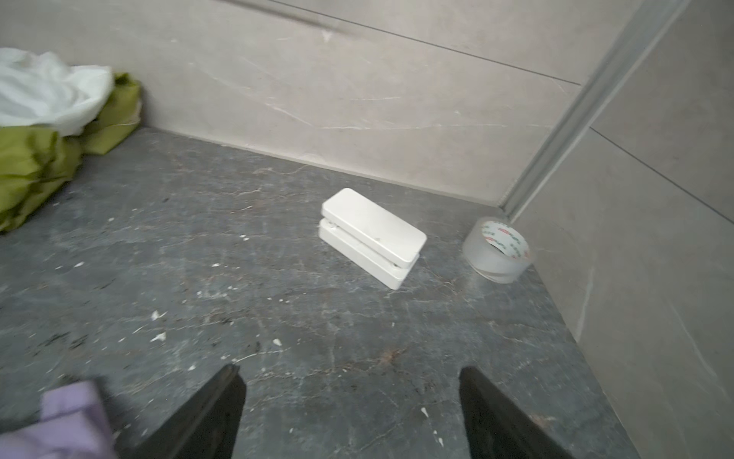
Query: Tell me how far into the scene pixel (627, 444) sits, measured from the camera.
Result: Somewhere near 10.7 inches.
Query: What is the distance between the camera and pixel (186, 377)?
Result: Roughly 9.2 inches.
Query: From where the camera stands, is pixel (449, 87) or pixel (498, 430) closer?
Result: Pixel (498, 430), I think.
